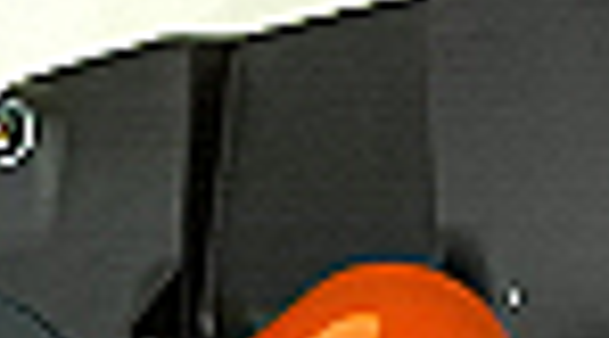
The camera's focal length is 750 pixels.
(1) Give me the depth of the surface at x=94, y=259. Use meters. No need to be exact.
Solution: From the lens, the surface at x=94, y=259 is about 0.59 m away.
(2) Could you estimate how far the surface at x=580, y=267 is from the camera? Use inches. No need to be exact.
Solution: The surface at x=580, y=267 has a depth from the camera of 16 in.
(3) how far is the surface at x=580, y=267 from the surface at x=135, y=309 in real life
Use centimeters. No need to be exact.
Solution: Taking depth into account, the surface at x=135, y=309 and the surface at x=580, y=267 are 32 cm apart.
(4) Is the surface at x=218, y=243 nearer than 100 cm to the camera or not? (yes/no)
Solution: yes
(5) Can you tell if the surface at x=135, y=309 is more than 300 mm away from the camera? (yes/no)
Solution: yes
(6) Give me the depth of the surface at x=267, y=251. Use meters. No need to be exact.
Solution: The distance from the camera to the surface at x=267, y=251 is 0.55 m.
